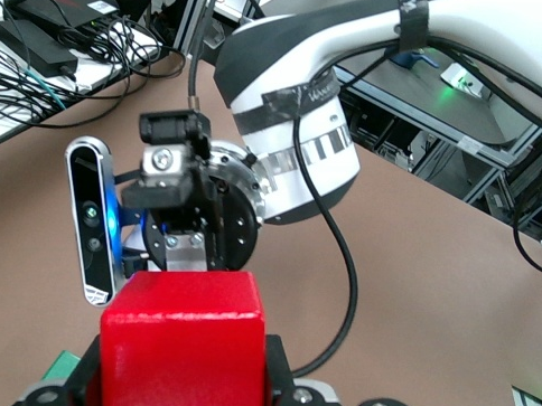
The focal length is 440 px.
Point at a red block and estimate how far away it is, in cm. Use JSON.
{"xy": [181, 333], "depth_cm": 12.6}
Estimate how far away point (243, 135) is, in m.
0.386
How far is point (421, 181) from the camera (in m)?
1.238
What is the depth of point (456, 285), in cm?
90.2
